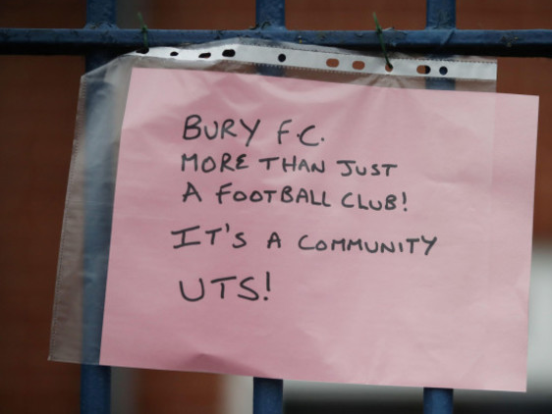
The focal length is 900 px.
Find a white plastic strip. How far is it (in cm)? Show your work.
Position in the image: (334, 62)
Opposite edges: (131, 53), (496, 71)
Apparent size = √((496 - 131)² + (71 - 53)²) = 365 px
True size ≈ 26.2 cm
Distance from the camera = focal length · true size / apparent size = 900 · 26.2 / 365 = 64.6 cm
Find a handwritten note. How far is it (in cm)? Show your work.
Position in the image: (321, 231)
Opposite edges: (115, 216), (530, 245)
Apparent size = √((530 - 115)² + (245 - 216)²) = 416 px
True size ≈ 29.4 cm
Distance from the camera = focal length · true size / apparent size = 900 · 29.4 / 416 = 63.6 cm
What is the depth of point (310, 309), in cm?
63.5
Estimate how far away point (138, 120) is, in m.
0.646
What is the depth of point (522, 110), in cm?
63.6
